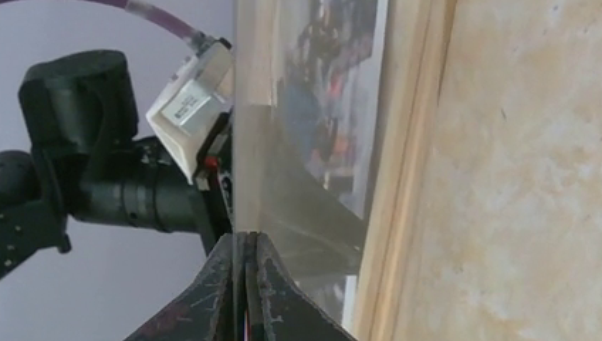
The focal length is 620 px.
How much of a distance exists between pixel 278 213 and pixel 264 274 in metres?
0.290

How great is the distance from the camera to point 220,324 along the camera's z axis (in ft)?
0.302

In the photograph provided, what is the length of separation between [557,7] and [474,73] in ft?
0.206

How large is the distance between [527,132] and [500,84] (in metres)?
0.035

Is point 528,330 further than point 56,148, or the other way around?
point 56,148

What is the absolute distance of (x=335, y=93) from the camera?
408mm

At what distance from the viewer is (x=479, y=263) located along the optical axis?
322 millimetres

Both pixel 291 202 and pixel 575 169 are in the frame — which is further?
pixel 291 202

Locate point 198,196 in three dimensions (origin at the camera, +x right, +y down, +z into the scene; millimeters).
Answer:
(-63, 16, 372)

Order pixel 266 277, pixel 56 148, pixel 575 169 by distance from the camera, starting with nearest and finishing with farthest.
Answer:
pixel 266 277, pixel 575 169, pixel 56 148

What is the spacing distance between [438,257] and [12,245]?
27.5 cm

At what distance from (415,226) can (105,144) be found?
0.203 meters

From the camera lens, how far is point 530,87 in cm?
30.1

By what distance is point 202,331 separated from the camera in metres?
0.087

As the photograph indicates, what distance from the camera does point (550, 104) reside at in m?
0.288

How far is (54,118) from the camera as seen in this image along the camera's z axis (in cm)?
38.2

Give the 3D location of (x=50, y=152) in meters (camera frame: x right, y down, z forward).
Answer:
(-0.162, -0.011, 0.386)

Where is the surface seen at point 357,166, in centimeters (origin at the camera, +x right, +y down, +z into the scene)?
(3.5, -0.2, 39.9)

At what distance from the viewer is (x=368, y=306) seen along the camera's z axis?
15.35 inches

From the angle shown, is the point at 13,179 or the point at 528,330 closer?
the point at 528,330

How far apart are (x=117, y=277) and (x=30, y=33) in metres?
0.364

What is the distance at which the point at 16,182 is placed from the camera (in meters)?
0.395

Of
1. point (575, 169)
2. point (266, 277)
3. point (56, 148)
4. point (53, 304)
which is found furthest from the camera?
point (53, 304)
